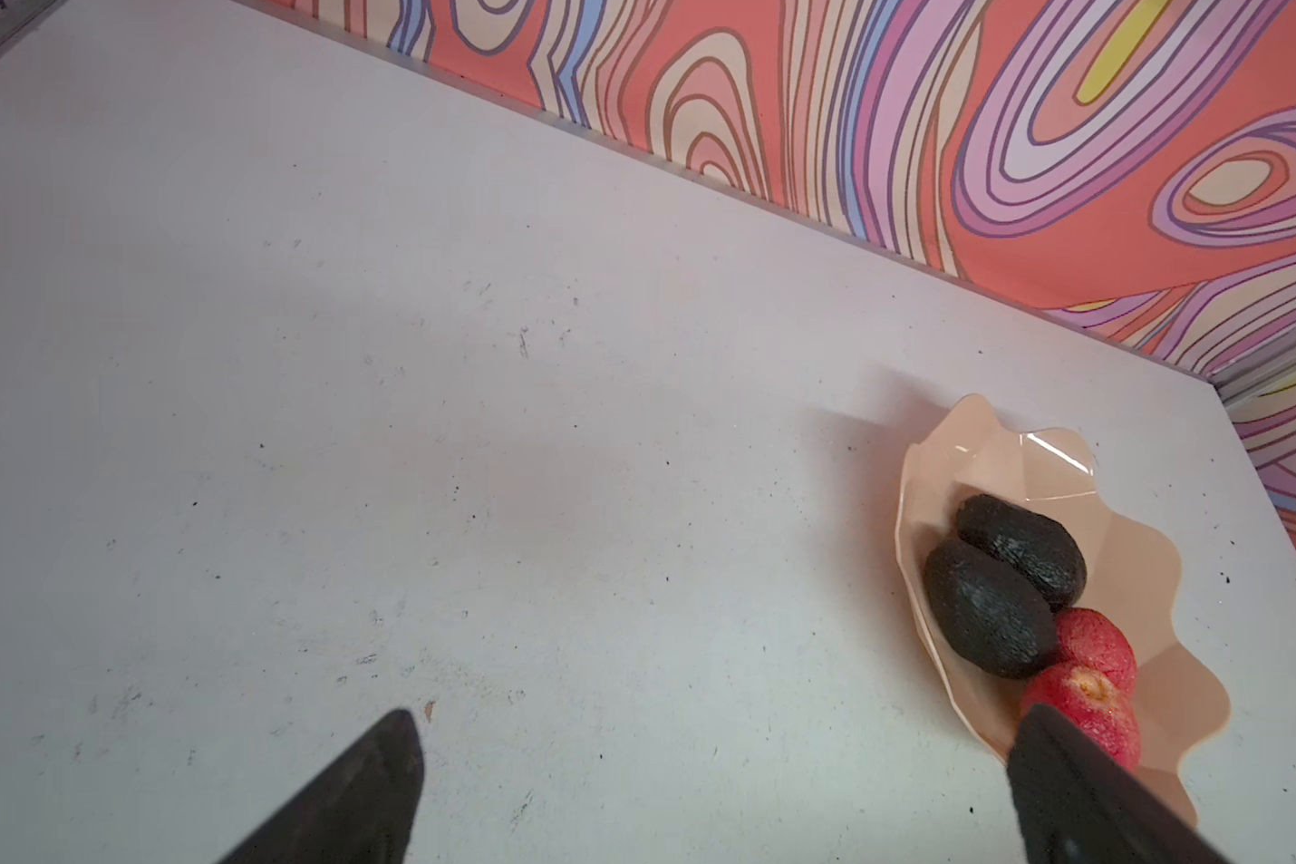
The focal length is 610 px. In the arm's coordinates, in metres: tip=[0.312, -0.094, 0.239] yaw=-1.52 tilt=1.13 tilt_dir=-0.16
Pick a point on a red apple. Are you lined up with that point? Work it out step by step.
Red apple: at (1073, 688)
Where the gripper would land if lowered straight down: (492, 830)
Error right in the picture ≈ 0.286 m
Error up in the picture ≈ 0.062 m
Picture right, in the arm's axes = (cos(yaw), sin(yaw)) = (cos(-1.52), sin(-1.52)) = (0.051, -0.999)
Picture up, in the arm's axes = (-sin(yaw), cos(yaw)) = (0.999, 0.051)
Move = error right × picture right + error up × picture up = 0.286 × (0.051, -0.999) + 0.062 × (0.999, 0.051) = (0.077, -0.283) m
New position = tip + move = (0.312, -0.094) + (0.077, -0.283) = (0.389, -0.377) m
Length of the move = √(0.077² + (-0.283)²) = 0.293 m
Lined up (within 0.02 m)? 0.293 ≥ 0.02, so no
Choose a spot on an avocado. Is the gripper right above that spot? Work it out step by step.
Avocado: at (994, 616)
Where the gripper would land if lowered straight down: (492, 830)
Error right in the picture ≈ 0.258 m
Error up in the picture ≈ 0.099 m
Picture right, in the arm's axes = (cos(yaw), sin(yaw)) = (cos(-1.52), sin(-1.52)) = (0.051, -0.999)
Picture up, in the arm's axes = (-sin(yaw), cos(yaw)) = (0.999, 0.051)
Move = error right × picture right + error up × picture up = 0.258 × (0.051, -0.999) + 0.099 × (0.999, 0.051) = (0.112, -0.253) m
New position = tip + move = (0.312, -0.094) + (0.112, -0.253) = (0.424, -0.347) m
Length of the move = √(0.112² + (-0.253)²) = 0.277 m
Lined up (within 0.02 m)? 0.277 ≥ 0.02, so no
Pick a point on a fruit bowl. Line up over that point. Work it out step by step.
Fruit bowl: at (1037, 469)
Where the gripper would land if lowered straight down: (492, 830)
Error right in the picture ≈ 0.346 m
Error up in the picture ≈ 0.215 m
Picture right, in the arm's axes = (cos(yaw), sin(yaw)) = (cos(-1.52), sin(-1.52)) = (0.051, -0.999)
Picture up, in the arm's axes = (-sin(yaw), cos(yaw)) = (0.999, 0.051)
Move = error right × picture right + error up × picture up = 0.346 × (0.051, -0.999) + 0.215 × (0.999, 0.051) = (0.232, -0.335) m
New position = tip + move = (0.312, -0.094) + (0.232, -0.335) = (0.544, -0.429) m
Length of the move = √(0.232² + (-0.335)²) = 0.407 m
Lined up before moving (within 0.02 m)? 0.407 ≥ 0.02, so no
